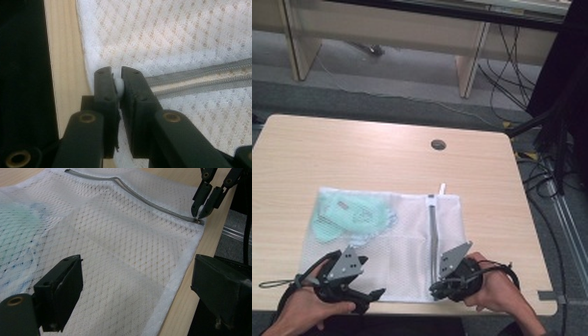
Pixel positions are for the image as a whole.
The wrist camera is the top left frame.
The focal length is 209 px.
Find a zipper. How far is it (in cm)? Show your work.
Pixel: (231, 73)
Edge pixels: (223, 63), (228, 89)
Size in the image = √((228 − 223)² + (89 − 63)²) = 26 px
Real size ≈ 1.4 cm
Distance from the camera = focal length × real size ÷ size in the image = 209 × 1.4 ÷ 26 = 11.3 cm
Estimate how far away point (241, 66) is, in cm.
11.4
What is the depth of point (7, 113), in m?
0.178
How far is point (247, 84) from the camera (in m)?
0.112
